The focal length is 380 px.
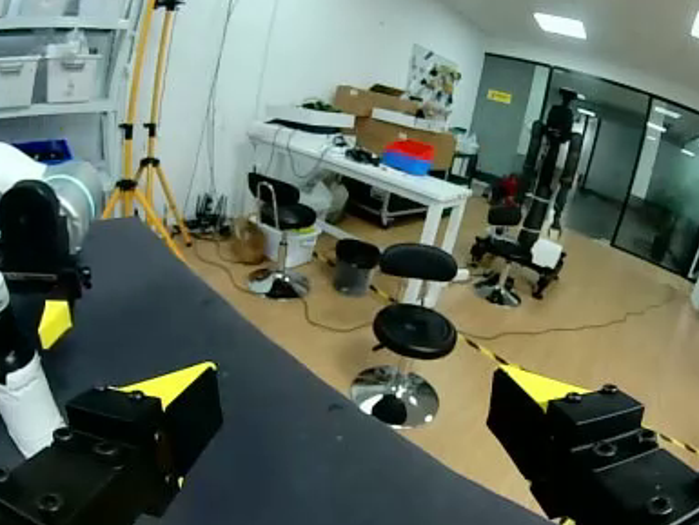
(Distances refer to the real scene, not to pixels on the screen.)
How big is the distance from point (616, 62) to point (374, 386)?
4.583 metres

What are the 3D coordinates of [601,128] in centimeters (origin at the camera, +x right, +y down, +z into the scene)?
(310.6, -163.0, 375.0)

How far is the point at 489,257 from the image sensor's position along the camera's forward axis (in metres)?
2.889

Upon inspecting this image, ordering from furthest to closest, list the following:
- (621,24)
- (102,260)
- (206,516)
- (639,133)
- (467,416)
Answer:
1. (639,133)
2. (621,24)
3. (467,416)
4. (102,260)
5. (206,516)

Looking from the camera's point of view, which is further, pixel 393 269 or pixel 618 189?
pixel 618 189

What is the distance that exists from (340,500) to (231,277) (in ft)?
6.447

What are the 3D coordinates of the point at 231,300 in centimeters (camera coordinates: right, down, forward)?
(-61.7, 20.2, 193.1)

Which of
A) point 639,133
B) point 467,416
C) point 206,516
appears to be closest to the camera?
point 206,516

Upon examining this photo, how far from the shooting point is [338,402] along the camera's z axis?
16.55 inches

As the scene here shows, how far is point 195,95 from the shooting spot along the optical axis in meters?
2.178

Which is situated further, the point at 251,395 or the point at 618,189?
the point at 618,189

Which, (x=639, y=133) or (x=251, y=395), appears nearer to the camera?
(x=251, y=395)

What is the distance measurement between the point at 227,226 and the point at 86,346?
2.421m

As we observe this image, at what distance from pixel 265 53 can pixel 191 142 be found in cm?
83.0

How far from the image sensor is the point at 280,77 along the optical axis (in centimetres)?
258.6

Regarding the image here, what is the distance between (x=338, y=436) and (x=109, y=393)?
0.335 meters

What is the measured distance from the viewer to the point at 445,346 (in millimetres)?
1263

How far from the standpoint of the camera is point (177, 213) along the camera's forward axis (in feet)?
7.344

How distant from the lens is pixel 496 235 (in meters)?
2.678

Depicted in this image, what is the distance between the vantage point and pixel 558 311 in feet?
7.696

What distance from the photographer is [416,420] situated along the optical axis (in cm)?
135.7

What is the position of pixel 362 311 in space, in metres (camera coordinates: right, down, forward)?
(0.067, 0.261, 2.030)

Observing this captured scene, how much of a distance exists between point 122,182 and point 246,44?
1278 mm
